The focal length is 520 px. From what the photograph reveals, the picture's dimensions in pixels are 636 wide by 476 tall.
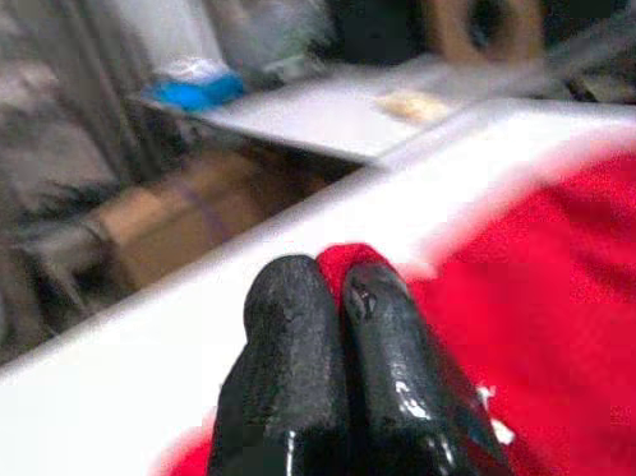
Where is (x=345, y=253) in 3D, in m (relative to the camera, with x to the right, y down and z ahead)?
(0.005, 0.003, 0.095)

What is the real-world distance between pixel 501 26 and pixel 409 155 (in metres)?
0.37

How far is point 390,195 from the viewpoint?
1.811 ft

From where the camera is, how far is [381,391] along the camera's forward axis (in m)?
0.06

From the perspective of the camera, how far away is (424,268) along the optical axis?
37.3 cm

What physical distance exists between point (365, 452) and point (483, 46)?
0.93 meters

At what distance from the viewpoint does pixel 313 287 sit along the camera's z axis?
3.02 inches

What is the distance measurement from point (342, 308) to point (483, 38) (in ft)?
2.97

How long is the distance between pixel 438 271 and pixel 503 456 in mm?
299

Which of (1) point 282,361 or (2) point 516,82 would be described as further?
(2) point 516,82

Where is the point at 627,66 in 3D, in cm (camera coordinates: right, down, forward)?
(51.1, -28.3, 88.5)

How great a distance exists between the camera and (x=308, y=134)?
842 millimetres

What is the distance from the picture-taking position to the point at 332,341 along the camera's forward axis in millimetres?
68

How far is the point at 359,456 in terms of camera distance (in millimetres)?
62

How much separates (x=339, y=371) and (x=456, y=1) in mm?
940

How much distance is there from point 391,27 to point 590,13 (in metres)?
0.33

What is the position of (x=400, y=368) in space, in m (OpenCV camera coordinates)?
(0.010, 0.016, 0.064)

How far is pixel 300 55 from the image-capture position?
3.818 feet

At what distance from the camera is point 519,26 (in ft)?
2.74
